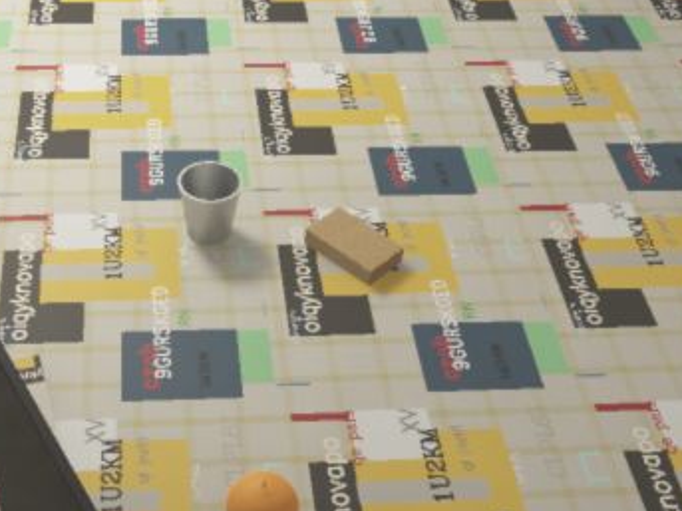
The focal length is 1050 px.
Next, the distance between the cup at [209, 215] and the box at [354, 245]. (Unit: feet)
0.6 feet
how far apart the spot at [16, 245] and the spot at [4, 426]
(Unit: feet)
2.3 feet
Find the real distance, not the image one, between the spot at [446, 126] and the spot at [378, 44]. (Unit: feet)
0.8 feet
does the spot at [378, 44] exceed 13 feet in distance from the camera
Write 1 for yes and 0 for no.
0
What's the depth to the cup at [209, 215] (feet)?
4.5 feet
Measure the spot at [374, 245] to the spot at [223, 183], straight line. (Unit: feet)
0.7 feet
